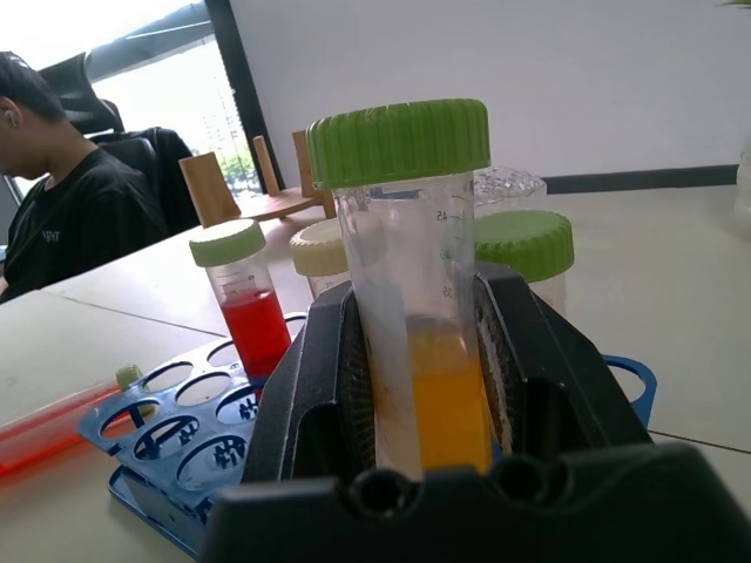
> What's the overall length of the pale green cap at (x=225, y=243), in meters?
0.034 meters
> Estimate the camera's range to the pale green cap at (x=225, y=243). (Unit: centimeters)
20.6 centimeters
